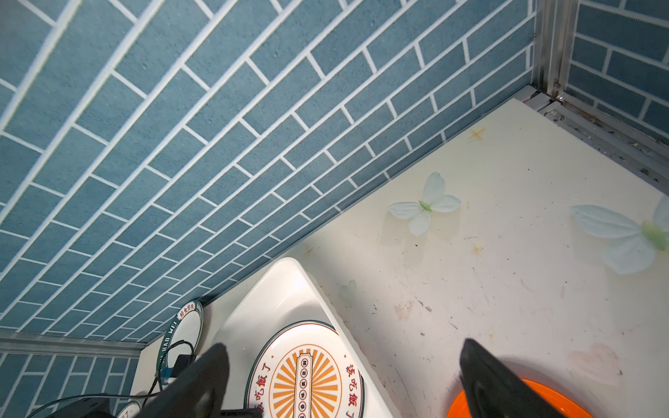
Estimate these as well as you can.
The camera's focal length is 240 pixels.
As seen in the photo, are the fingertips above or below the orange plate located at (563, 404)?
above
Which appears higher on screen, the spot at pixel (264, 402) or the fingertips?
the fingertips
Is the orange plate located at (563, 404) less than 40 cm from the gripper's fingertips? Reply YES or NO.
YES
